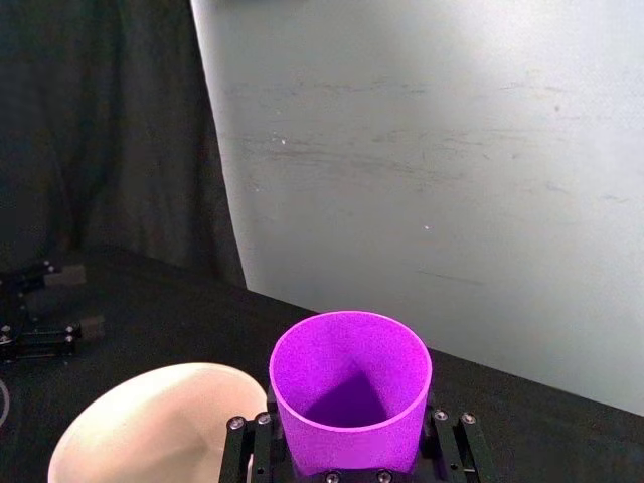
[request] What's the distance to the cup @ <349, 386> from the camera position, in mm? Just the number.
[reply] 162
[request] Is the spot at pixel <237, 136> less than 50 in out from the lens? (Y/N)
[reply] Y
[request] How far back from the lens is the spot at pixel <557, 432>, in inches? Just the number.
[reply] 13.4
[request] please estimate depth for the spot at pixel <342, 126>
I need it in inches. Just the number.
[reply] 29.7
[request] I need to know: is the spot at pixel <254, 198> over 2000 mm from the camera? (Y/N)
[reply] N
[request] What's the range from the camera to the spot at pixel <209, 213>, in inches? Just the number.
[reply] 34.3
